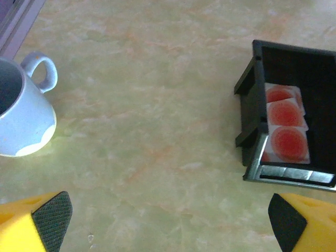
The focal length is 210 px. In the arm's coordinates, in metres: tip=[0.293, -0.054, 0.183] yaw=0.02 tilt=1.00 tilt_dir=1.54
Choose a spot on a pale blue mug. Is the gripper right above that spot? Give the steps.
Pale blue mug: pixel (21, 113)
Spot straight below the gripper: (158, 217)
Gap right in the picture ≈ -0.143 m
Gap up in the picture ≈ 0.085 m
Picture right, in the arm's axes = (cos(yaw), sin(yaw)) = (cos(0.02), sin(0.02)) = (1.000, 0.020)
Picture up, in the arm's axes = (-sin(yaw), cos(yaw)) = (-0.020, 1.000)
Move = gap right × picture right + gap up × picture up = -0.143 × (1.000, 0.020) + 0.085 × (-0.020, 1.000) = (-0.145, 0.082) m
New position = tip + move = (0.293, -0.054) + (-0.145, 0.082) = (0.148, 0.028) m
Length of the move = √((-0.145)² + 0.082²) = 0.167 m
Lined up (within 0.02 m)? 0.167 ≥ 0.02, so no
